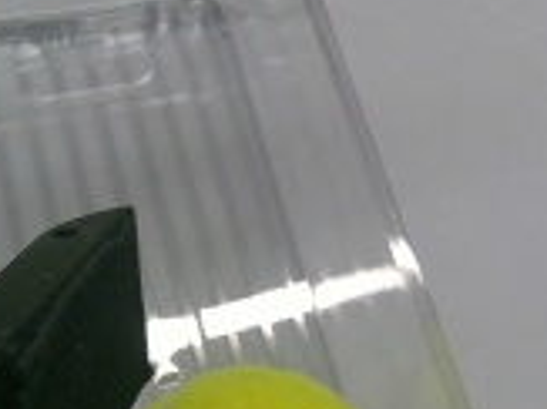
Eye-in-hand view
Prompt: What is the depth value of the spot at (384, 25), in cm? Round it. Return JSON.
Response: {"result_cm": 27}

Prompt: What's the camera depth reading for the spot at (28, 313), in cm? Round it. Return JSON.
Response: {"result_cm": 8}

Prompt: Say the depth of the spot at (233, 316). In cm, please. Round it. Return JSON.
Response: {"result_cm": 22}

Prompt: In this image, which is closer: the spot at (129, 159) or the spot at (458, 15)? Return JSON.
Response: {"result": "spot at (129, 159)"}

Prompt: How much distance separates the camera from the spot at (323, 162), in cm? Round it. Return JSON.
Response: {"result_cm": 24}

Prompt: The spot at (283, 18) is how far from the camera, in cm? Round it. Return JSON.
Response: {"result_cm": 26}

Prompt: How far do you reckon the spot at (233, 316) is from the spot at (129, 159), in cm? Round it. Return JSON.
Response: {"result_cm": 6}

